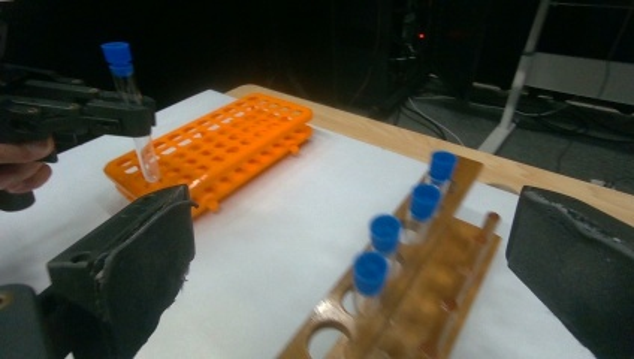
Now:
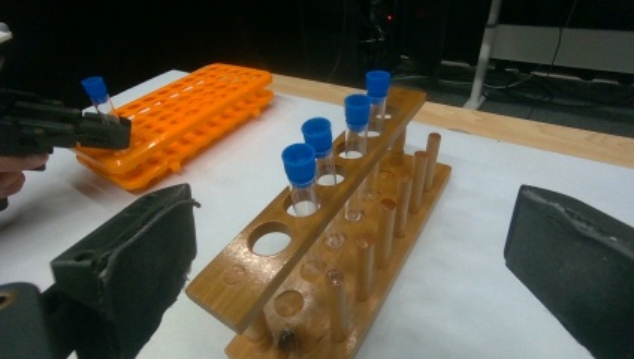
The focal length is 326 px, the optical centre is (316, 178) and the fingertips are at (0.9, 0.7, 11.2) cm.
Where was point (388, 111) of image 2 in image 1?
[448, 190]
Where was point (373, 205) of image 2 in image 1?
[428, 284]
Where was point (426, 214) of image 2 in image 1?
[475, 293]
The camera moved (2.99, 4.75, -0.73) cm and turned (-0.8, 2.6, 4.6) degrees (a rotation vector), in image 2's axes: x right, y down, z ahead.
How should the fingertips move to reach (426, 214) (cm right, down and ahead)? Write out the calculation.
Match in image 1: (475, 293)
Lens distortion: small
With the camera's turn undone = (475, 293) rotated by (0.8, -2.6, -4.6) degrees = (465, 273)
Shift in y = 273 - 214 = 59 px
Pixels from centre = 273 - 178 = 95 px
Depth = (focal length * move down - pixels from centre * move ahead) / shift = (326 * 4.75 - 95 * (-0.73)) / 59 = (1548.5 - (-69.35)) / 59 = 1617.85 / 59 = 27.4 cm
Right of the camera = (x - centre x) * depth / focal length = (426 - 316) * 27.4 / 326 = 9.2 cm
Down from the camera = (y - centre y) * depth / focal length = (214 - 178) * 27.4 / 326 = 3.0 cm
From the fingertips = (right, down, depth) - fingertips = (9.2, 3.0, 27.4) - (0.9, 0.7, 11.2) = (8.3, 2.3, 16.2) cm
Between the fingers? no
